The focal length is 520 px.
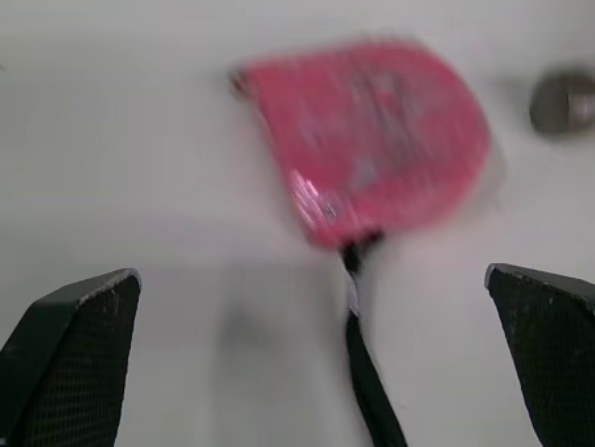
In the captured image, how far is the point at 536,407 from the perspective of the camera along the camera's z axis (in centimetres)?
8.6

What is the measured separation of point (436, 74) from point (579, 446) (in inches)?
4.31

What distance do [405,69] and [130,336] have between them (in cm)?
10.8

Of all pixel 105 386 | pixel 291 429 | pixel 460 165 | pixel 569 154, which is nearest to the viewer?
pixel 105 386

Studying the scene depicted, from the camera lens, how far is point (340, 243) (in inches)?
5.36

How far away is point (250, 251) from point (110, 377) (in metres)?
0.064

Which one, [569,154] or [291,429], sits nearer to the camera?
[291,429]

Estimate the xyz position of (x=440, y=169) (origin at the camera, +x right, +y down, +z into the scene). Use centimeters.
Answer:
(3.7, -1.4, 13.9)

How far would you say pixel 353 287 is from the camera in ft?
0.451

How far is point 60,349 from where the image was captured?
0.063 meters

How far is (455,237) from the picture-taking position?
146mm

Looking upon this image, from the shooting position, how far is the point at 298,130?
0.143m

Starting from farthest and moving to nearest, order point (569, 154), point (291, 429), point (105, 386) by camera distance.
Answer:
point (569, 154) → point (291, 429) → point (105, 386)

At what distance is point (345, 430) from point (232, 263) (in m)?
0.051

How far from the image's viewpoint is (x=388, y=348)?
12.9cm

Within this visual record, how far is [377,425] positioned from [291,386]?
22 millimetres

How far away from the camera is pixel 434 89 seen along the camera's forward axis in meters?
0.151

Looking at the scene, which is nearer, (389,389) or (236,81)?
(389,389)

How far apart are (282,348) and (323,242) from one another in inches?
1.12

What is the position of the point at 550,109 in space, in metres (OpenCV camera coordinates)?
(0.073, -0.033, 0.155)

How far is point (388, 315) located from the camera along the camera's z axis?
0.134 metres

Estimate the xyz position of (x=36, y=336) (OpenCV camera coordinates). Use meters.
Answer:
(-0.034, 0.015, 0.064)

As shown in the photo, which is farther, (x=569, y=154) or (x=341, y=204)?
(x=569, y=154)
